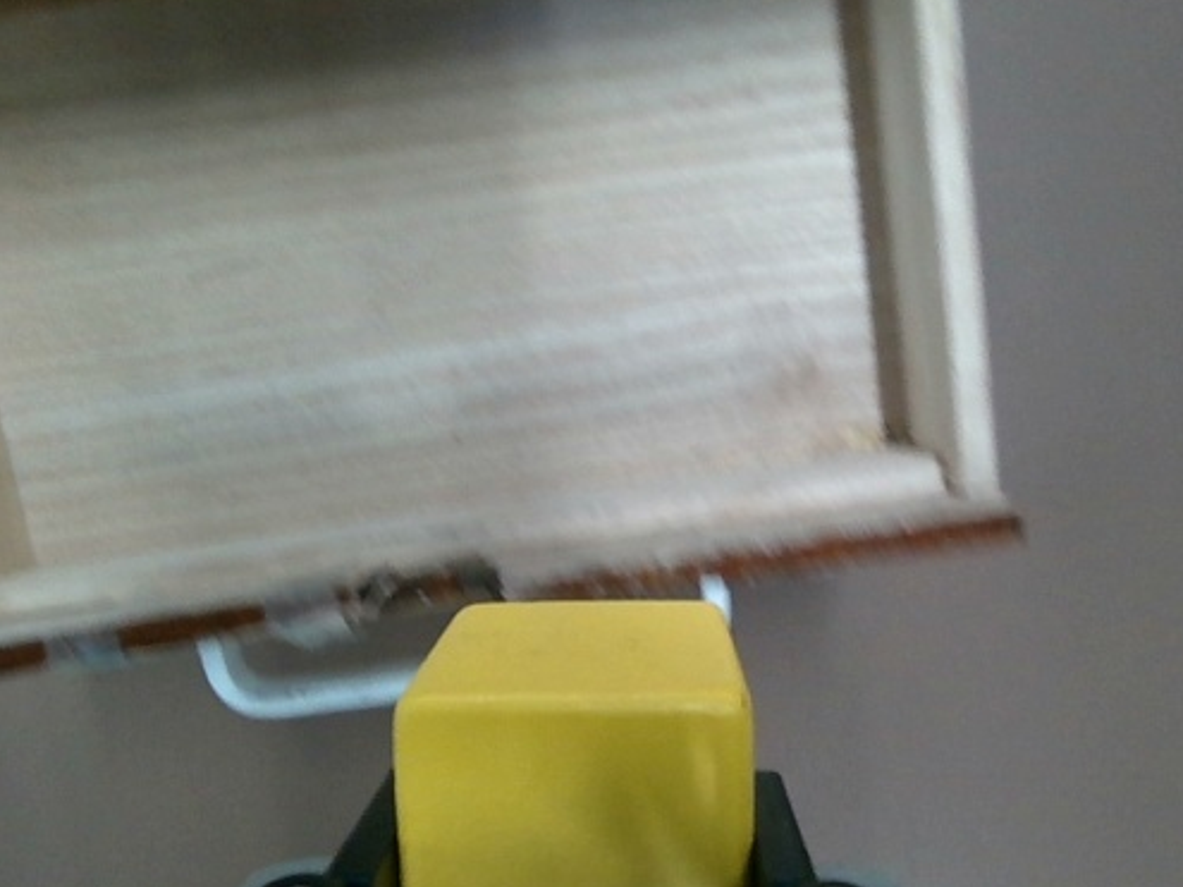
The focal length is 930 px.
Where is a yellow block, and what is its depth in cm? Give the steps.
Pixel: (569, 737)
Edge pixels: (397, 811), (751, 811)
Size in pixels = 751 - 397 = 354 px
Actual size: about 5.0 cm
Distance from the camera = focal length * actual size / size in pixels = 930 * 5.0 / 354 = 13.1 cm
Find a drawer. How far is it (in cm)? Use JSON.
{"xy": [534, 252], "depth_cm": 29.9}
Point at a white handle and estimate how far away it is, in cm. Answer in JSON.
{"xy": [261, 696], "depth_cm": 28.3}
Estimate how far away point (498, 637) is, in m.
0.15
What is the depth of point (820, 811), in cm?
44.1
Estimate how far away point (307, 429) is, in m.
0.31
